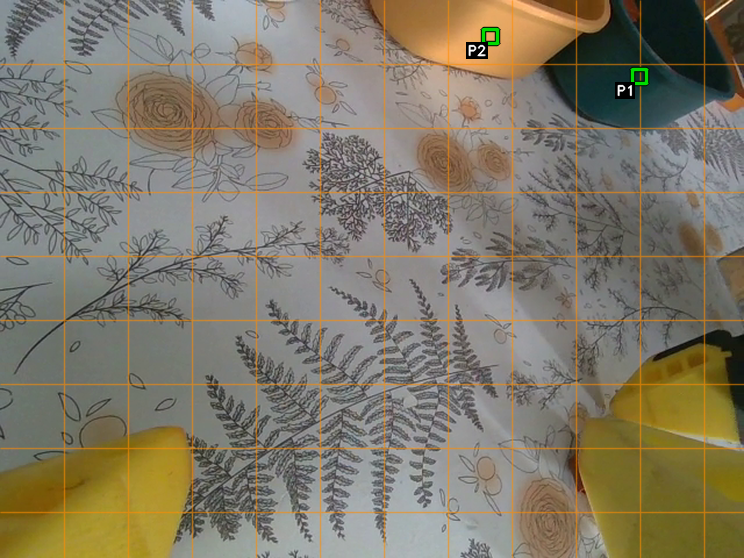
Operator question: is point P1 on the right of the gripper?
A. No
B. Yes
B
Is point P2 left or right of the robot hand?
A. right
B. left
A
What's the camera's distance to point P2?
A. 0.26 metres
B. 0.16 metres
A
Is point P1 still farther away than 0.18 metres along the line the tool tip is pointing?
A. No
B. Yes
B
